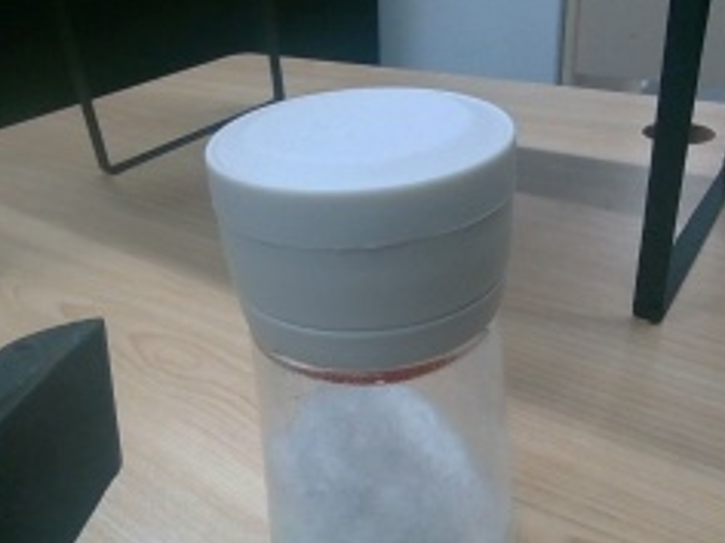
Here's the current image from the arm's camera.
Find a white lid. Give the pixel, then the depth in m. (x=370, y=216), 0.11 m
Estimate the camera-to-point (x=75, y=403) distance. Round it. About 0.08 m from the camera.
